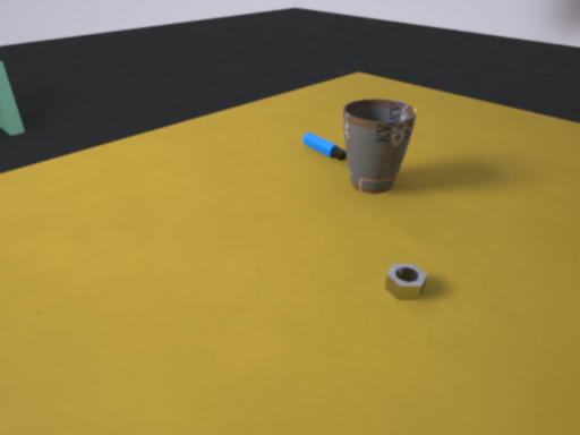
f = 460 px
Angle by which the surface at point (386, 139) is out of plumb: 7°
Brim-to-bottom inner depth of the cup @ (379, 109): 2.3 inches
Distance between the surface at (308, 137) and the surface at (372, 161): 4.1 inches
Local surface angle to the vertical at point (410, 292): 0°
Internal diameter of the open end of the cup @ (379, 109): 2.0 inches
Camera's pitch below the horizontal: 32°
